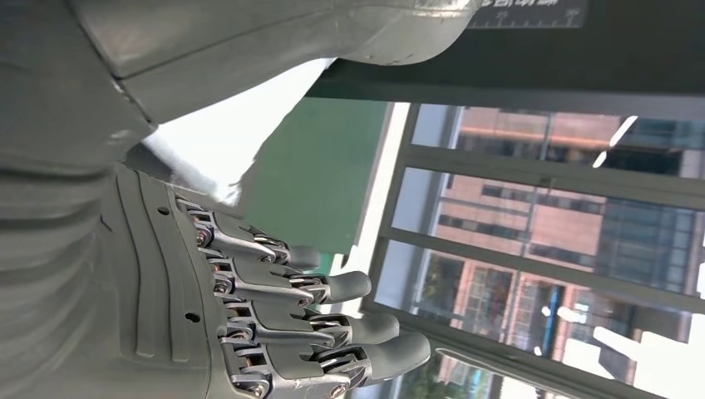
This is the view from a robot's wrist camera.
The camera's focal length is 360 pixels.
Question: Looking at this photo, would you say the surface at x=610, y=81 is nearer to the camera than the surface at x=451, y=71?
A) Yes
B) No
Answer: A

Question: Tell me the distance from the viewpoint to the surface at x=529, y=22.
A) 257 millimeters
B) 416 millimeters
Answer: A

Question: What's the distance to the surface at x=568, y=29 from the camera position?
A) 245 millimeters
B) 69 millimeters
C) 161 millimeters
D) 105 millimeters
Answer: A

Question: Give an estimate of the distance between the surface at x=568, y=29 and the surface at x=253, y=185.
A) 311 millimeters
B) 604 millimeters
Answer: A

Question: Depth estimate for the surface at x=470, y=66, please.
A) 161 millimeters
B) 269 millimeters
Answer: B

Question: What distance separates the surface at x=519, y=21 from the camera?
A) 450 millimeters
B) 260 millimeters
C) 87 millimeters
D) 151 millimeters
Answer: B

